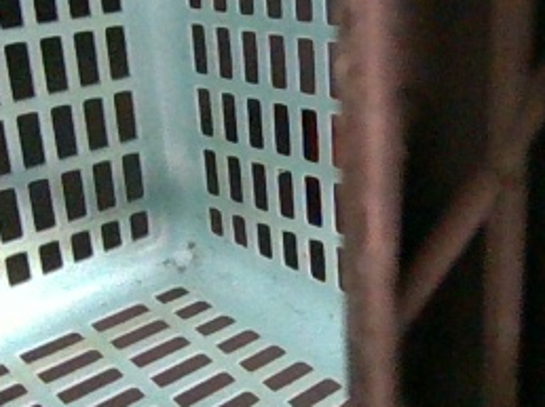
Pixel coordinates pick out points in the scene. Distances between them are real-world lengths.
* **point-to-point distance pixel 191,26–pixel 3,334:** 143 millimetres.
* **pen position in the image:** Pen not visible.
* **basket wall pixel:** 243,30
